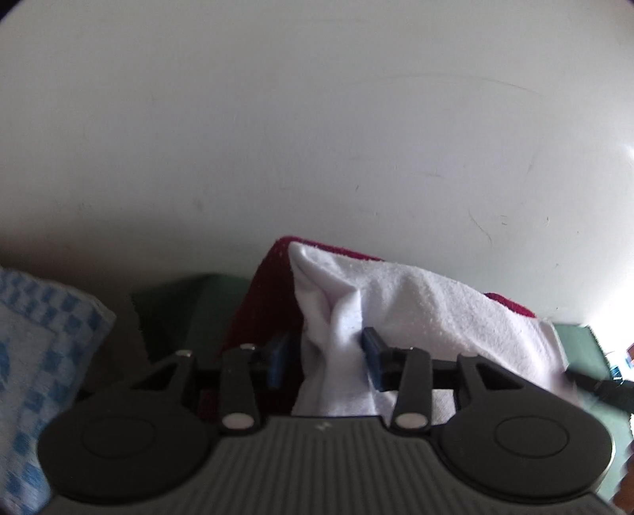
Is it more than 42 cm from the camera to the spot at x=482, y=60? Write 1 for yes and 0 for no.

0

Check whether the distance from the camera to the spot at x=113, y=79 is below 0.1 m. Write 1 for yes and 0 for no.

0

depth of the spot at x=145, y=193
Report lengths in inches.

10.4 in

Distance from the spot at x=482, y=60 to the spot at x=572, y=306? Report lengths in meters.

0.506 m

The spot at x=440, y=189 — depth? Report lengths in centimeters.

28.5 cm

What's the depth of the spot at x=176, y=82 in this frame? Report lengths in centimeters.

20.1 cm

